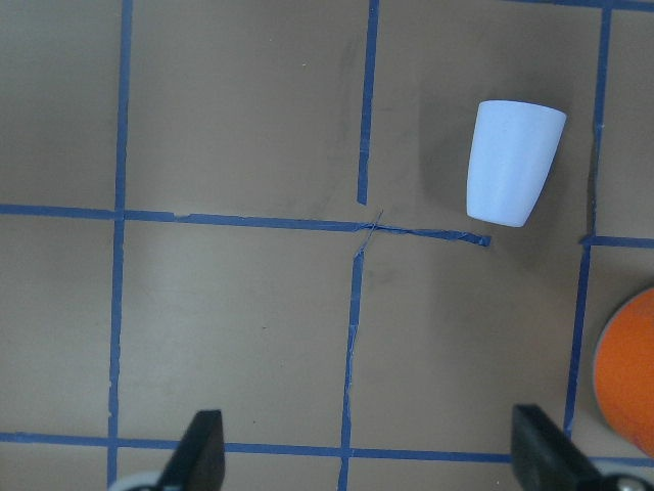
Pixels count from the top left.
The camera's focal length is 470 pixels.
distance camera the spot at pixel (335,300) ~49.3cm
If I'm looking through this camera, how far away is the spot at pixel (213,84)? ~47.4cm
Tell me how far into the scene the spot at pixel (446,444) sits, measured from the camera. ~50.7cm
